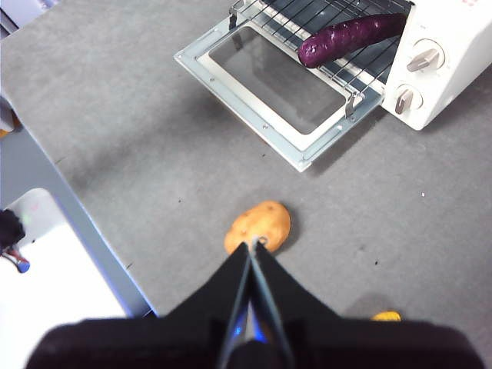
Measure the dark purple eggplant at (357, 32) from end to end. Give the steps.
Real span ≈ 14.8 cm
Edge pixels: (298, 56), (403, 14)
Span in the image = √((403 - 298)² + (56 - 14)²) = 113 px
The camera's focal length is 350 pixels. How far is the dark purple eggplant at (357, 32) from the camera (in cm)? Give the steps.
Depth = focal length · real span / span in the image = 350 · 14.8 / 113 = 45.8 cm
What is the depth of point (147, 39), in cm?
63.7
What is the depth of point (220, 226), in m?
0.487
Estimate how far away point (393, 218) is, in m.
0.461
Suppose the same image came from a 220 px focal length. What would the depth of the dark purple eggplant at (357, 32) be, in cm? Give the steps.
Depth = focal length · real span / span in the image = 220 · 14.8 / 113 = 28.8 cm
